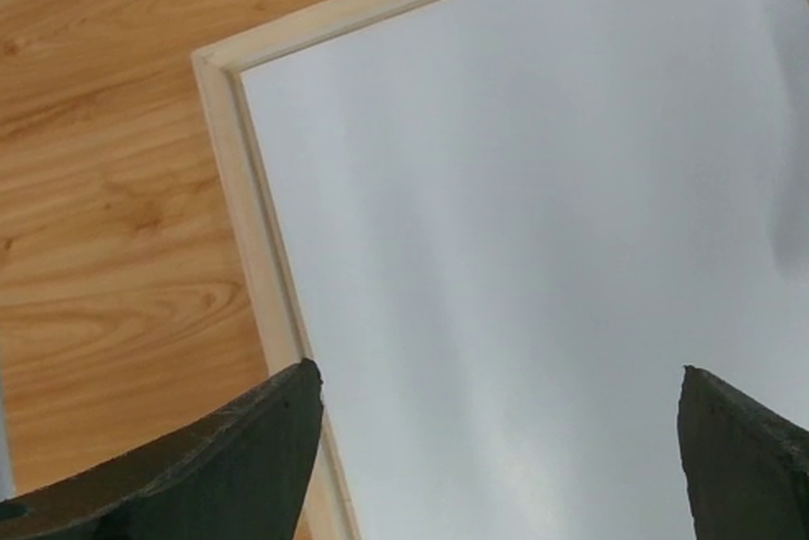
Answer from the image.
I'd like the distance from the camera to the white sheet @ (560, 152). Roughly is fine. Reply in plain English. Depth: 0.39 m.
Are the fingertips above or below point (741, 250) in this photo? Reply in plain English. The fingertips appear below point (741, 250) in the photo.
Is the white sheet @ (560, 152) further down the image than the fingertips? No.
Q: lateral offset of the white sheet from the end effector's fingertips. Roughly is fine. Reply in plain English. Estimate: 0.03 m right.
